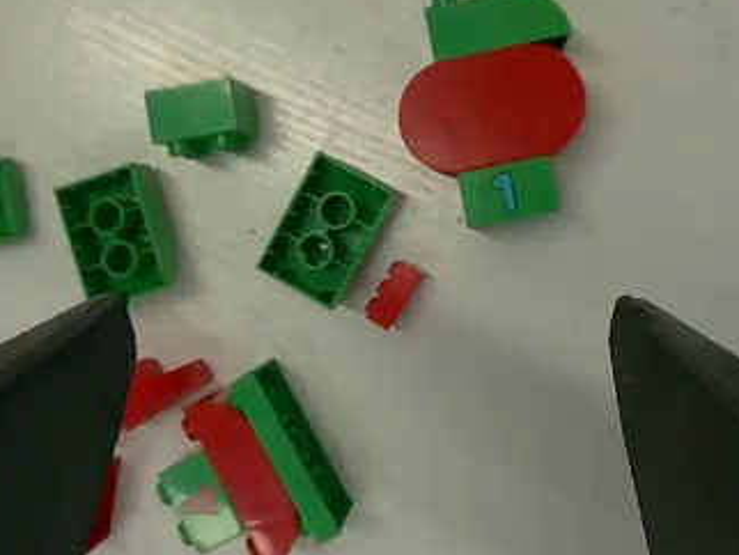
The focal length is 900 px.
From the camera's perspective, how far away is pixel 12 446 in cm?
10.8

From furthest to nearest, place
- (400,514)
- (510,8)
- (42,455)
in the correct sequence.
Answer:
(400,514), (510,8), (42,455)

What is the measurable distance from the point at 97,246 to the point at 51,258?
0.027 meters

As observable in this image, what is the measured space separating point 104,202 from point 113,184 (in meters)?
0.011

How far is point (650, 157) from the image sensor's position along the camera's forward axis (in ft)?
1.062

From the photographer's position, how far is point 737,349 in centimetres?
32.4

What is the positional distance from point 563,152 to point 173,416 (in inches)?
7.05

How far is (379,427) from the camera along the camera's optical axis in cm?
34.4

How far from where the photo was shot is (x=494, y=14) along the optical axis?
29.8 cm

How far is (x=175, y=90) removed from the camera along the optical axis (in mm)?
315

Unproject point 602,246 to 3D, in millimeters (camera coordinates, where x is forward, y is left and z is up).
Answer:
(328, -86, 12)

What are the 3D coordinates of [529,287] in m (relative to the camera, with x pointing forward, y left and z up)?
(0.333, -0.059, -0.003)

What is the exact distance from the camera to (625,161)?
0.325 meters

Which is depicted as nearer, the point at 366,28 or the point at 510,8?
the point at 510,8

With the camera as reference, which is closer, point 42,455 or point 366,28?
point 42,455

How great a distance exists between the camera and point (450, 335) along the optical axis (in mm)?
338

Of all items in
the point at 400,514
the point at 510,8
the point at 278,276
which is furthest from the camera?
the point at 400,514

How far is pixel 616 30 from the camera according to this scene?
1.058 ft

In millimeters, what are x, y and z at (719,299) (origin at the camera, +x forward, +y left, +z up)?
(324, -127, -8)

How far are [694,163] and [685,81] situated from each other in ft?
0.100

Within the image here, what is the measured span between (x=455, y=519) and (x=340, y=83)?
0.554ft

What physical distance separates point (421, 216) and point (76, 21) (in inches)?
6.12

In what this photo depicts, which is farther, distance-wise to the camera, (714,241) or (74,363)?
(714,241)
